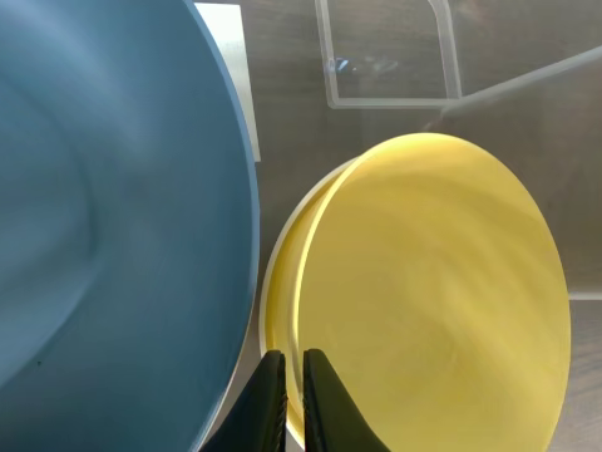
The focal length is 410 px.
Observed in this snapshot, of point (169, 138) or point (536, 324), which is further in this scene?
point (536, 324)

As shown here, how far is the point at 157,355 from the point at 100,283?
0.033 m

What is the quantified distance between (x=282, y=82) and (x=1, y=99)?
0.359ft

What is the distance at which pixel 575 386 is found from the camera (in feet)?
0.762

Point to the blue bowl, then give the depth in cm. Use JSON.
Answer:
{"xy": [48, 214], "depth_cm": 13.3}

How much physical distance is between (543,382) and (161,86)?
0.526 ft

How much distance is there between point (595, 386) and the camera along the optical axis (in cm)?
23.7

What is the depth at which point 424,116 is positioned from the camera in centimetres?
21.4

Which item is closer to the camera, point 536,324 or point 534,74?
point 536,324

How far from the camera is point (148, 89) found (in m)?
0.123

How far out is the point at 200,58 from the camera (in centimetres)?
11.1

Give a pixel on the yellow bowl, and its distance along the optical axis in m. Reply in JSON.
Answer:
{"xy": [435, 289], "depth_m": 0.159}

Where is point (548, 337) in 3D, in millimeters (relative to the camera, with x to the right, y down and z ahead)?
(88, 39, 144)

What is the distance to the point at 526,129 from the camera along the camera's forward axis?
0.237 meters

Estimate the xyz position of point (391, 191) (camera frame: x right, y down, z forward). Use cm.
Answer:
(3.4, -1.3, 15.1)

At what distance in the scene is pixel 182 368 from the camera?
0.388 feet

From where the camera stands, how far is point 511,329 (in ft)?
0.493

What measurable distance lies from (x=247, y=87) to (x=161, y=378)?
0.411ft

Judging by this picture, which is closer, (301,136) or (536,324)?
(536,324)
